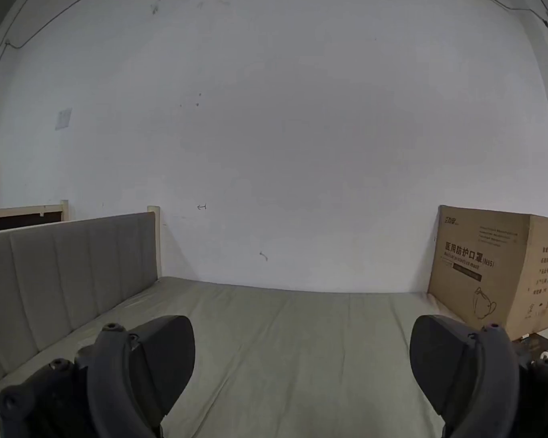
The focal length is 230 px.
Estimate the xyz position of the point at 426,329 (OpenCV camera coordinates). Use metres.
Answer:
(0.065, 0.049, 0.077)

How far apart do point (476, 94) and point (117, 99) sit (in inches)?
91.00

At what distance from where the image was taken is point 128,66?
112.0cm

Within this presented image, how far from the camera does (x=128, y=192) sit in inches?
46.42

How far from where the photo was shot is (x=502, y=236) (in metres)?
0.542

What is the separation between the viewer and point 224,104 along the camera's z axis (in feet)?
3.539

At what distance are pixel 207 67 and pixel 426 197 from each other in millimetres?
1403

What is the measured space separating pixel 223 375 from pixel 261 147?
95.6 cm

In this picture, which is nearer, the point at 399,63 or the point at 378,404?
the point at 378,404

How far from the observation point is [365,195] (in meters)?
1.049

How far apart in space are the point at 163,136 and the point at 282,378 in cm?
124.5

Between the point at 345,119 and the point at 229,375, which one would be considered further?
the point at 345,119

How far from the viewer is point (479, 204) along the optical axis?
3.157 ft

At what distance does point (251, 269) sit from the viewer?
114.0cm

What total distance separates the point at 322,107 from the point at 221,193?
662 millimetres

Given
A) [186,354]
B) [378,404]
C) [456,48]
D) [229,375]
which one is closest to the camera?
[186,354]

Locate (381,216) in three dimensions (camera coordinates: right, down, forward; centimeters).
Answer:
(53.3, -1.3, 104.9)

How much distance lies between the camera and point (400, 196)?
1029mm

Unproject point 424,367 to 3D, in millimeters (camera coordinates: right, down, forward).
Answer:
(61, 64, 68)

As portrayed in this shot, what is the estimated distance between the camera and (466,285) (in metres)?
0.723

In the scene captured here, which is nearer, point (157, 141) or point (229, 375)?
point (229, 375)

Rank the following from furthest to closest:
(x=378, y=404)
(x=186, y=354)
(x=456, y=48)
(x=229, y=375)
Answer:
(x=456, y=48)
(x=229, y=375)
(x=378, y=404)
(x=186, y=354)

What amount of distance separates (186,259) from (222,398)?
85.7cm
